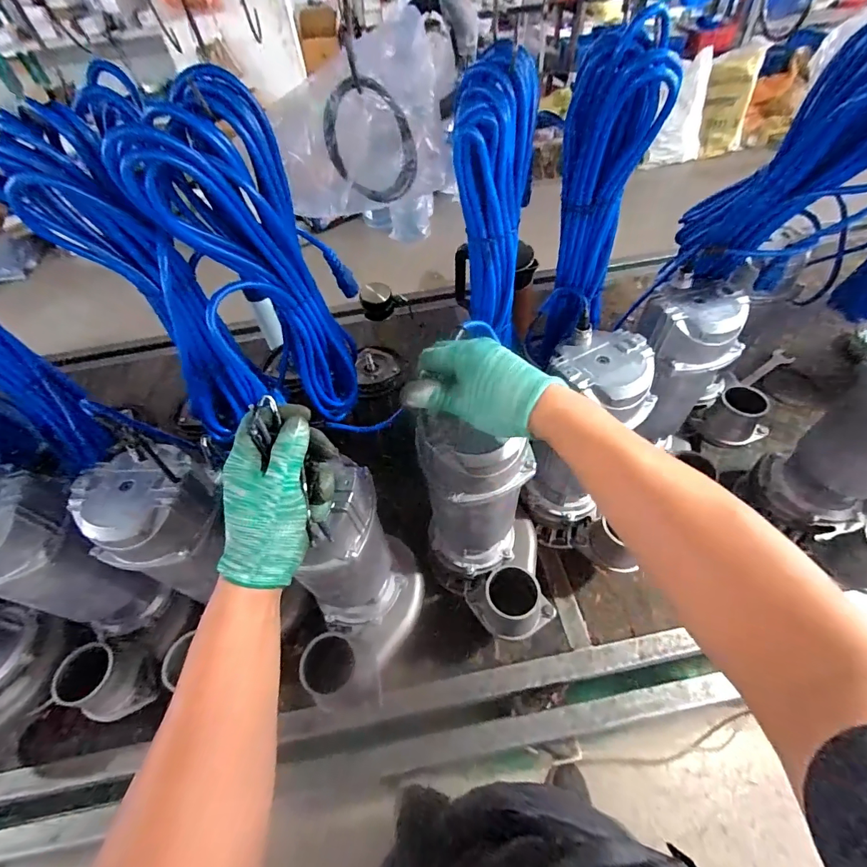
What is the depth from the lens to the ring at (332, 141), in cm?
35.0
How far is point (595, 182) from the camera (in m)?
0.40
